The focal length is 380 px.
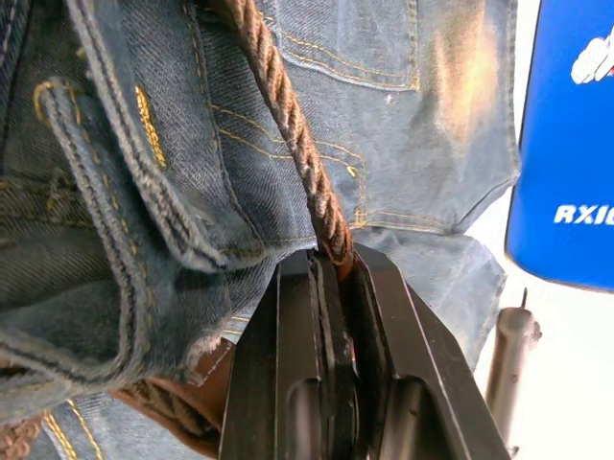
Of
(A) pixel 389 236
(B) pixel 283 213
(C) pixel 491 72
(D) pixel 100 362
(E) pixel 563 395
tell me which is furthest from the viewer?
(E) pixel 563 395

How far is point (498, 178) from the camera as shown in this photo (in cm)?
39.4

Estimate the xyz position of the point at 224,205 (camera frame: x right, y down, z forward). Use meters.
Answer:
(-0.022, -0.006, 0.103)

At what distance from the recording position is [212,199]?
100 millimetres

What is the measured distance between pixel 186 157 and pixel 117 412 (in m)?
0.078

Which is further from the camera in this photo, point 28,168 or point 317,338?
point 28,168

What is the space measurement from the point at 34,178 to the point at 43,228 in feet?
0.039

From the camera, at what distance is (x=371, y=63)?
0.710ft

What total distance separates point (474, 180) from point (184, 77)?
0.302m

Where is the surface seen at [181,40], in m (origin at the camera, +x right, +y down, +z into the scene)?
(-0.032, -0.048, 0.097)

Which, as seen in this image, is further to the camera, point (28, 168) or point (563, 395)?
point (563, 395)

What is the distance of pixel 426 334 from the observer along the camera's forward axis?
6.4 cm

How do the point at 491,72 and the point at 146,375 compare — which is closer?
the point at 146,375

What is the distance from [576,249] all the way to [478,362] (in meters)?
0.169

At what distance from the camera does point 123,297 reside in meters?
0.064

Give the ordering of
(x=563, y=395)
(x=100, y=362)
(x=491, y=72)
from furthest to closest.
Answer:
(x=563, y=395) > (x=491, y=72) > (x=100, y=362)

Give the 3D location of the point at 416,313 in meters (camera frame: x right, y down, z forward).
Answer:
(0.020, 0.016, 0.067)

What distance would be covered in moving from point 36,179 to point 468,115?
29.8 centimetres

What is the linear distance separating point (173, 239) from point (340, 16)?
0.528 ft

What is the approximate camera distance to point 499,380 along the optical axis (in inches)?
17.46

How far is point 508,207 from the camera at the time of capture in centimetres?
45.7

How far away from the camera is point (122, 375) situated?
6.2 centimetres

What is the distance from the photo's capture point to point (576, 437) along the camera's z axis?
1.497 ft
